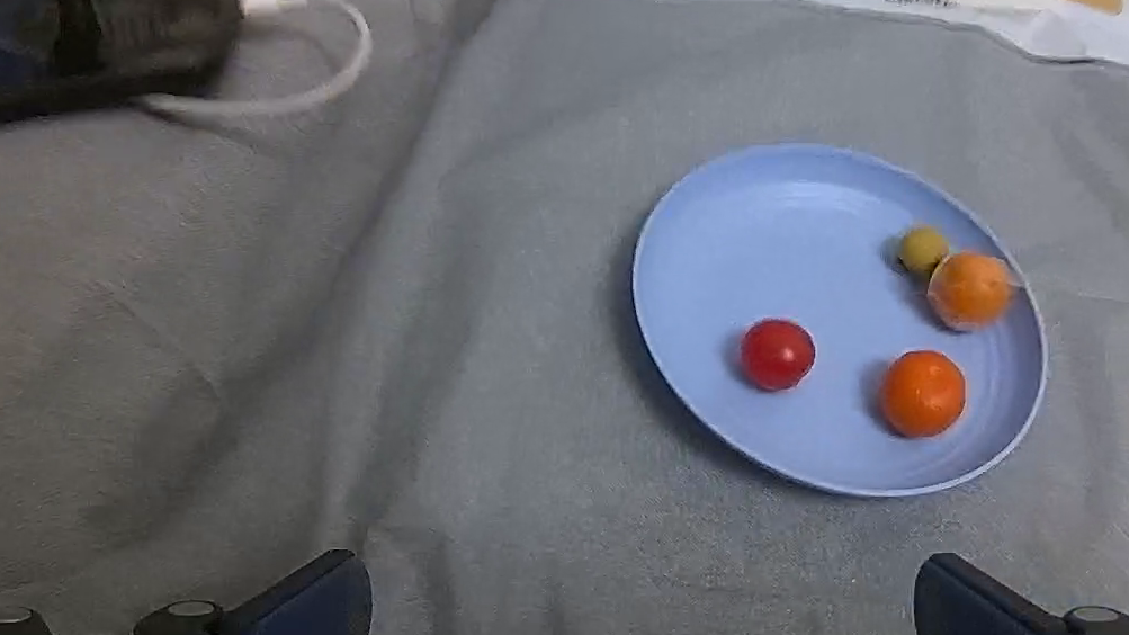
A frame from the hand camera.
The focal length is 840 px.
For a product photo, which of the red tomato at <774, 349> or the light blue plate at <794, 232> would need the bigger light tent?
the light blue plate
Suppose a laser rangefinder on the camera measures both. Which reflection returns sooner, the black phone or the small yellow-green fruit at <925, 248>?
the black phone
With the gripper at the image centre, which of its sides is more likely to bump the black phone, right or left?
left
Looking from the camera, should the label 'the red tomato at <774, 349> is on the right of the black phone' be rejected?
no
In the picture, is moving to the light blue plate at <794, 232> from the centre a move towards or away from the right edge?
towards
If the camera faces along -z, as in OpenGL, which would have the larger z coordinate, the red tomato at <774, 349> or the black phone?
the black phone
